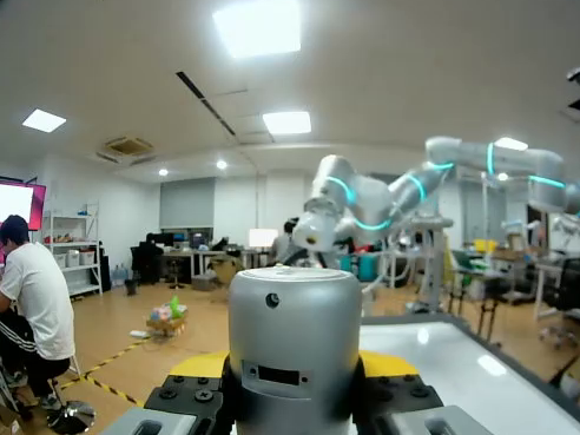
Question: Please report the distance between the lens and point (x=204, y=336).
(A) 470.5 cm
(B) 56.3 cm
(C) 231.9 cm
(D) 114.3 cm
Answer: C

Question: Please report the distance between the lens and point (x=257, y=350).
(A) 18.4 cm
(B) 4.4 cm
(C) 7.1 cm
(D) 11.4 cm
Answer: C

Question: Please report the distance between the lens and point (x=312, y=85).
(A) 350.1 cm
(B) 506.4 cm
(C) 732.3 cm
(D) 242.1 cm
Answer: D

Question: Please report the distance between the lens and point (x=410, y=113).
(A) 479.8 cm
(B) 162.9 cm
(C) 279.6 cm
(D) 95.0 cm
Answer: C

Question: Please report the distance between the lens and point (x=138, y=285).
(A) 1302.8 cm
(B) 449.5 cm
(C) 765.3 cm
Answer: B

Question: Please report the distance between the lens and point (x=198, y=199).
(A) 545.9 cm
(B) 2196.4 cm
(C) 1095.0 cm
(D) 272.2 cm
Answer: A

